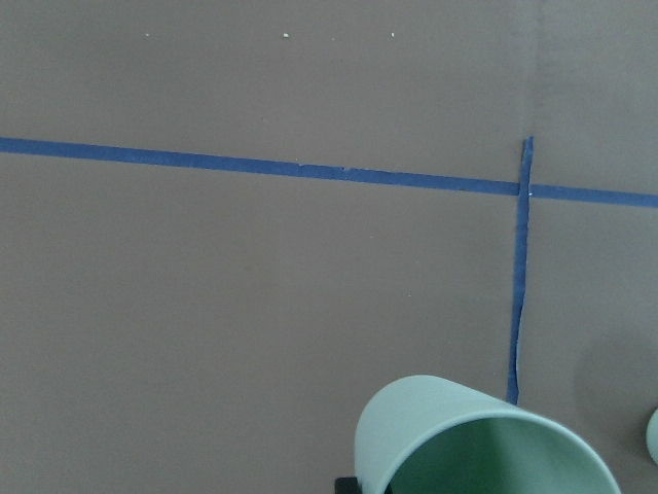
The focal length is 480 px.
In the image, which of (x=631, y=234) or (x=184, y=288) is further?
(x=631, y=234)

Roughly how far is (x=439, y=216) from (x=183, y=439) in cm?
23.6

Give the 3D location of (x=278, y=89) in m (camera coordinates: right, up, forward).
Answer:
(-0.036, 0.113, 0.337)

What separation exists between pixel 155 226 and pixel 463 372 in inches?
9.40

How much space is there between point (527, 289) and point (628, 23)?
0.221 m

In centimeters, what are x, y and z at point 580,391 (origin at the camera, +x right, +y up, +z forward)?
(18.4, -10.4, 34.8)

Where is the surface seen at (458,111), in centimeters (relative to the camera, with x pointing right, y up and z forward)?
(9.4, 10.1, 35.0)

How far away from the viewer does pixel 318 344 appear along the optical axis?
0.334 meters

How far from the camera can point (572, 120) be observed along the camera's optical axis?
358 millimetres

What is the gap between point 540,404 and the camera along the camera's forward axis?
34.5cm

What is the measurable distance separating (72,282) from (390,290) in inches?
8.54

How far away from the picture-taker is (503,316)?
34.7 cm

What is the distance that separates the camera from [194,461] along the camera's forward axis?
1.063ft

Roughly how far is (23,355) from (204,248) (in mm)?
137

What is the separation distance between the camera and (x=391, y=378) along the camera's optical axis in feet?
1.112

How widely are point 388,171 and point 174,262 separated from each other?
0.163m

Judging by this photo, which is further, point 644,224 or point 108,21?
point 644,224

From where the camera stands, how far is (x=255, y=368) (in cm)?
33.0

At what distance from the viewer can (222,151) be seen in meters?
0.333

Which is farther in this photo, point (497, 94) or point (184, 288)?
point (497, 94)

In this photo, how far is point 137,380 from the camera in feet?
1.057
